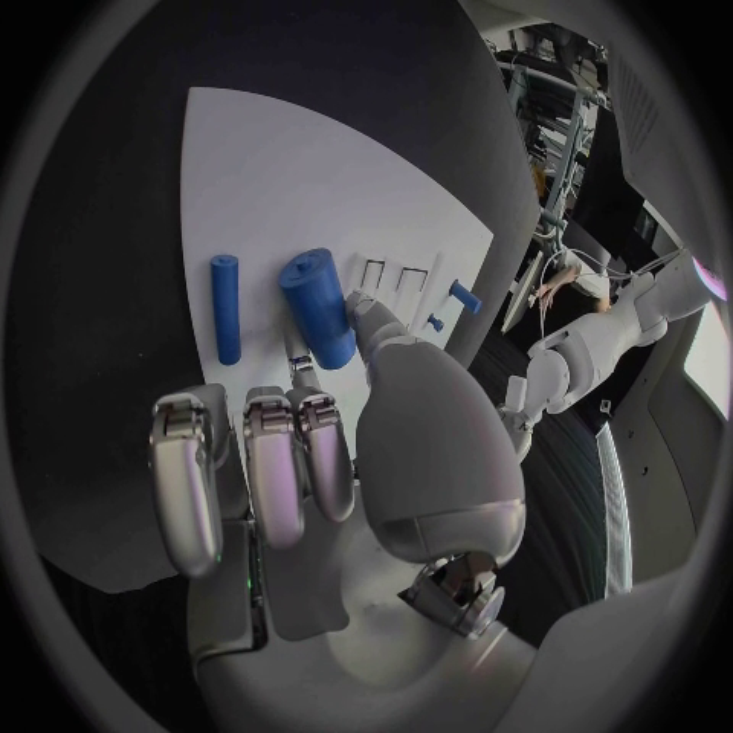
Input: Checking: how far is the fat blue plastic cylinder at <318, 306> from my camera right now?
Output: 11.5 centimeters
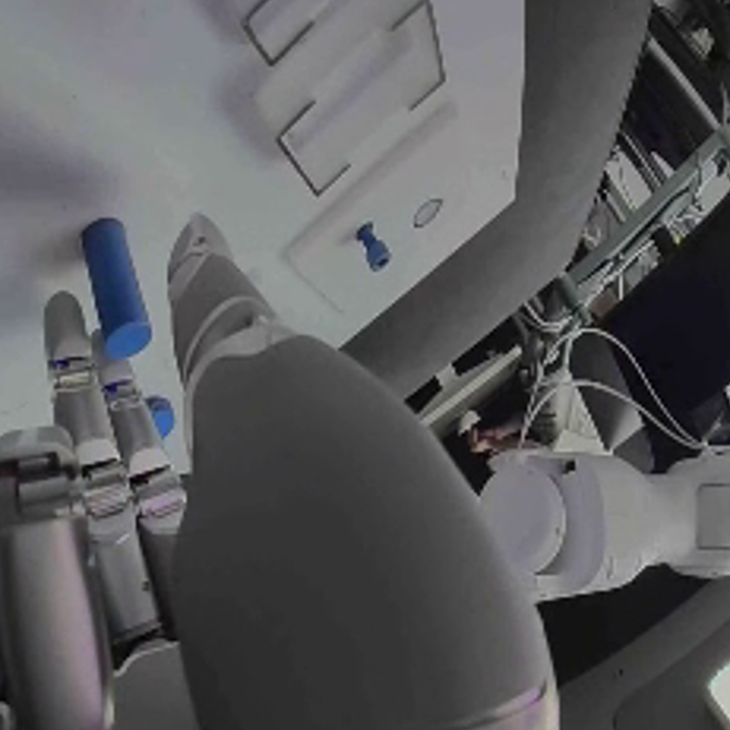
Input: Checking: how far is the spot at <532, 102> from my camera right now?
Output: 26.5 centimeters
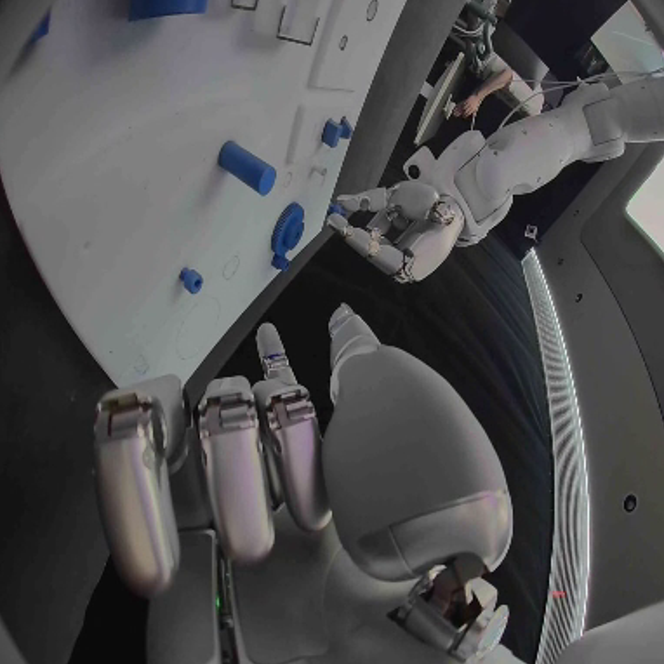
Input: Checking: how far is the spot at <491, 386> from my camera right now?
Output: 108.9 centimeters
